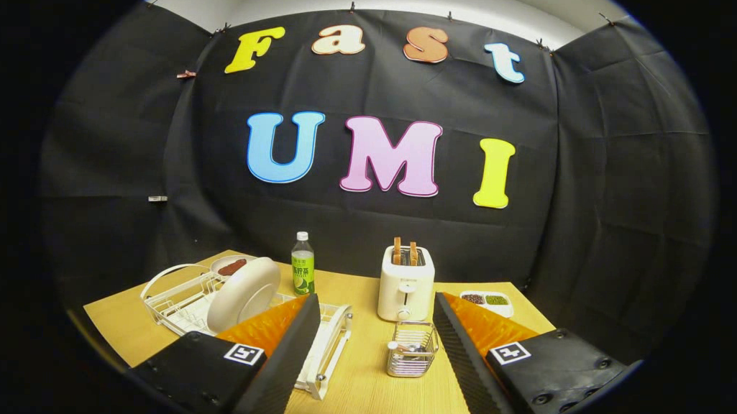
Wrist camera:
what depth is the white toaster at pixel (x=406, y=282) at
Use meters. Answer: 0.473m.
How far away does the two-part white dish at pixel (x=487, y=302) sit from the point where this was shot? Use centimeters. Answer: 56.5cm.
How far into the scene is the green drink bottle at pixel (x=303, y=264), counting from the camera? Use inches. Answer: 22.6in.
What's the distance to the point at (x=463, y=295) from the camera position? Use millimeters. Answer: 618mm.
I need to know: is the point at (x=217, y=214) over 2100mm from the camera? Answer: No.
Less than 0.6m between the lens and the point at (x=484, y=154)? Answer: No.
